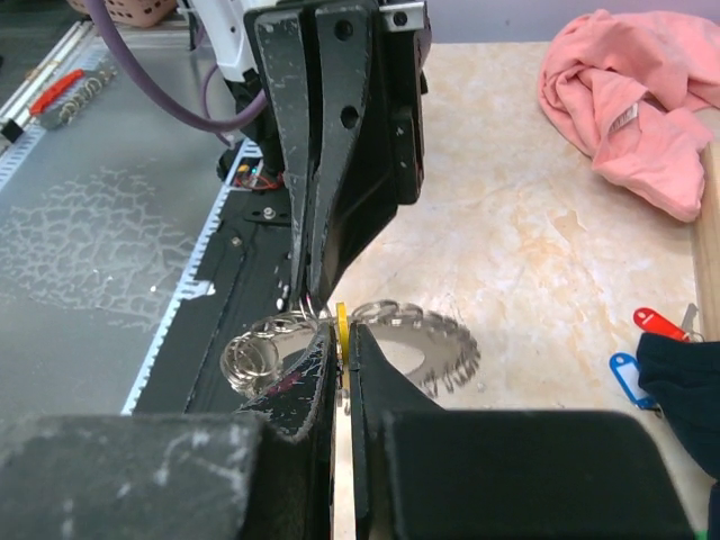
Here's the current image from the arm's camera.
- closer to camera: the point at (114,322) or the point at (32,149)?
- the point at (114,322)
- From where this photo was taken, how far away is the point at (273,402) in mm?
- 83 mm
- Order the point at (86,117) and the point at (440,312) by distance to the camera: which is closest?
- the point at (440,312)
